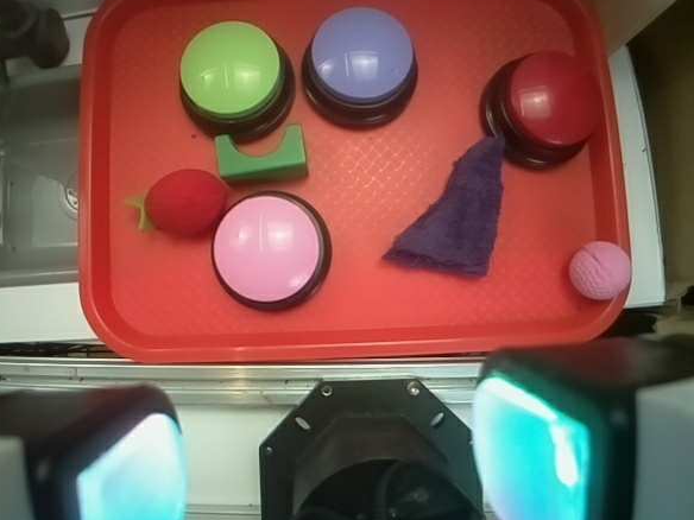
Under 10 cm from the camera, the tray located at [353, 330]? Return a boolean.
false
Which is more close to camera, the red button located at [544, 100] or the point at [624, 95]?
red button located at [544, 100]
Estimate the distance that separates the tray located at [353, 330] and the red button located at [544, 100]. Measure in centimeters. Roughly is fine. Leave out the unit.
21
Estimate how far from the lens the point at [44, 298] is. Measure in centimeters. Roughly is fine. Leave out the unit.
28
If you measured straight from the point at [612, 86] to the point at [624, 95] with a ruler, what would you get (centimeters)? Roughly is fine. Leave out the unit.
3
